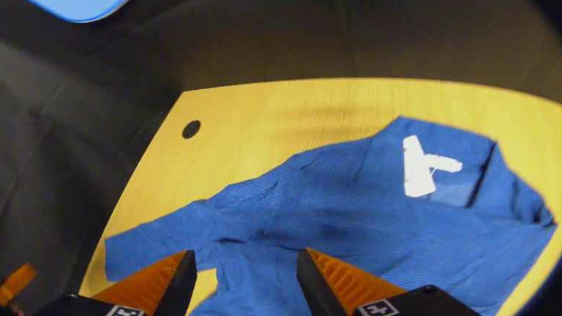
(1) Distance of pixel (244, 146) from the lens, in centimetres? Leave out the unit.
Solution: 40.7
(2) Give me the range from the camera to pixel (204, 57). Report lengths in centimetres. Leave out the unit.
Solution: 40.5
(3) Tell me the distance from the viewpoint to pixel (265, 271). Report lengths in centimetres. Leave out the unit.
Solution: 27.3
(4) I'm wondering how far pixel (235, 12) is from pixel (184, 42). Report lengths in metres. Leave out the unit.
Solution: 0.142
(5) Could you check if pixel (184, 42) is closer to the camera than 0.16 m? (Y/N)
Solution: N
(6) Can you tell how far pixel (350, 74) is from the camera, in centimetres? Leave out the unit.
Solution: 38.5
